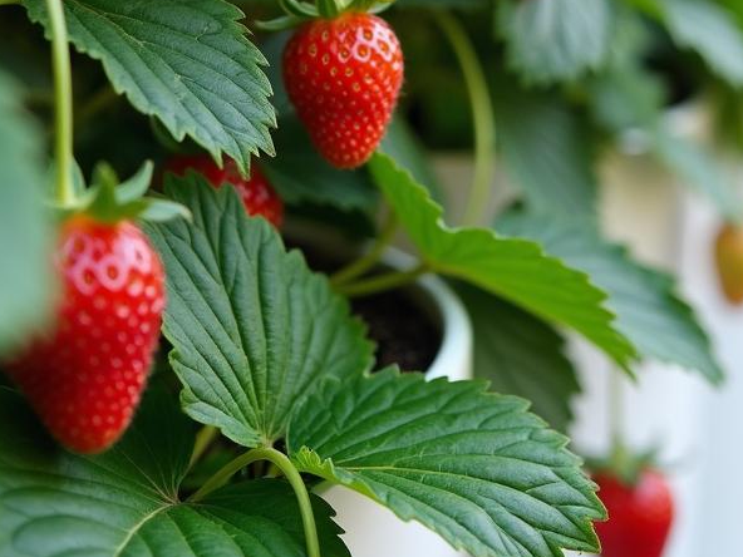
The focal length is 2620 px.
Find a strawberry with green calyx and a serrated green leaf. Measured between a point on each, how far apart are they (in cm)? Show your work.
Strawberry with green calyx: at (98, 314), depth ~ 41.4 cm
Serrated green leaf: at (139, 542), depth ~ 44.8 cm
Difference across the image ~ 4.2 cm
Depth difference = 44.8 - 41.4 = 3.4 cm
Total distance = sqrt(difference across the image**2 + depth difference**2) = sqrt(4.2**2 + 3.4**2) = 5.4 cm
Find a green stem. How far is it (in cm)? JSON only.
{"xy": [54, 42], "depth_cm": 42.5}
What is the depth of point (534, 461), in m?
0.491
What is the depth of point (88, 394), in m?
0.425
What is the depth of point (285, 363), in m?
0.506
